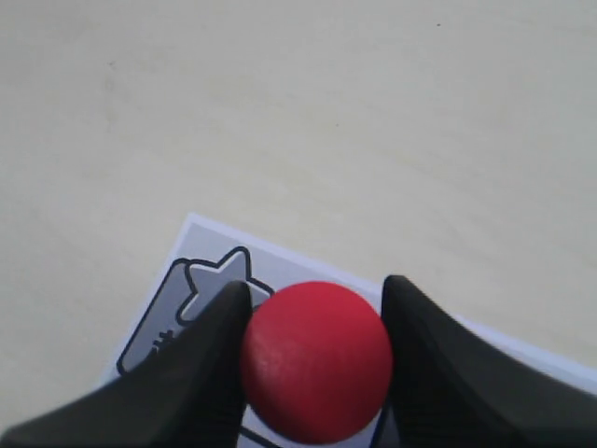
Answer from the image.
What's the camera's distance to pixel x=253, y=410? Tell me briefly.
About 3.9 inches.
camera to pixel x=532, y=204 distance pls
Tell me briefly.
Roughly 7.3 inches from the viewpoint.
Can you tell me which is farther away, pixel x=398, y=343 or pixel x=389, y=35? Tell me briefly.
Pixel x=389, y=35 lies farther out.
Depth reading at pixel x=155, y=21? Tell me briefly.
I'd say 9.8 inches.
Which is closer: pixel x=471, y=19, pixel x=316, y=425? Tell me briefly.
Pixel x=316, y=425 is nearer.
